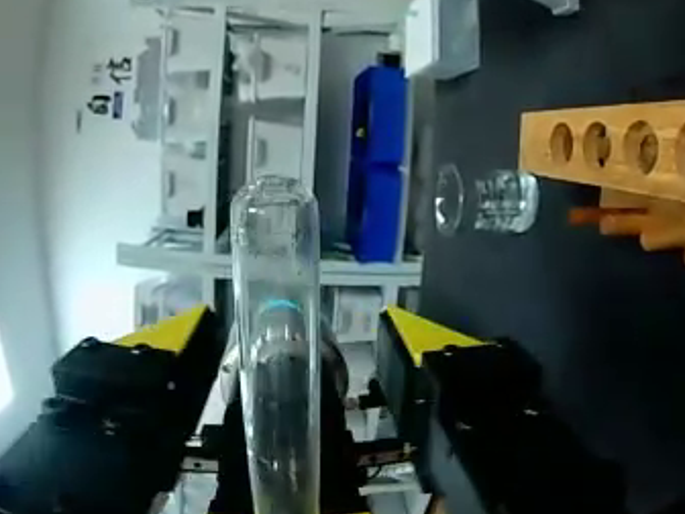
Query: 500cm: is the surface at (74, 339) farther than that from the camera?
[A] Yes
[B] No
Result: [B]
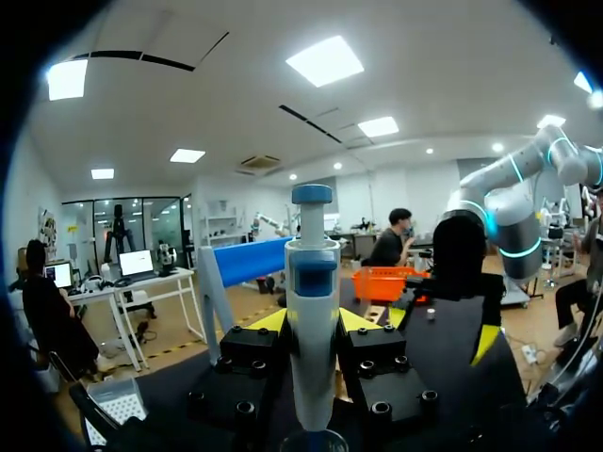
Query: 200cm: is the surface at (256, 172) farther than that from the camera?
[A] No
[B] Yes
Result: [B]
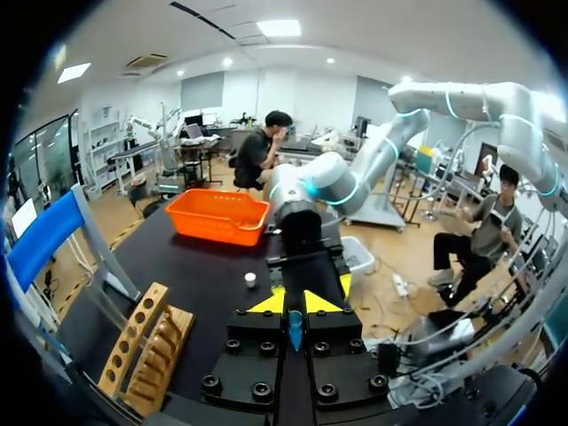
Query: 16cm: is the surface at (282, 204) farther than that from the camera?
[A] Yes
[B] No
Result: [A]
